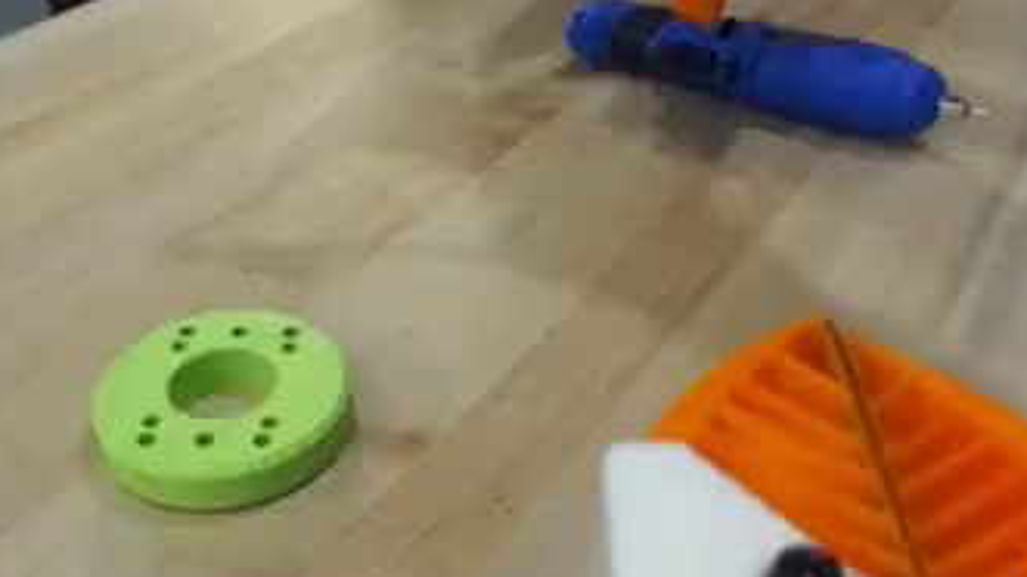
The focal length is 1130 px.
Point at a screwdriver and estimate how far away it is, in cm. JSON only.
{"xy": [854, 88], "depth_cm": 57.3}
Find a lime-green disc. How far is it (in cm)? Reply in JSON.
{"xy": [221, 401], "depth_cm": 41.6}
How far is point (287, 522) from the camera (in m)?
0.376
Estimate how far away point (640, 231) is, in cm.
52.2
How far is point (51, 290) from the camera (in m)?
0.472
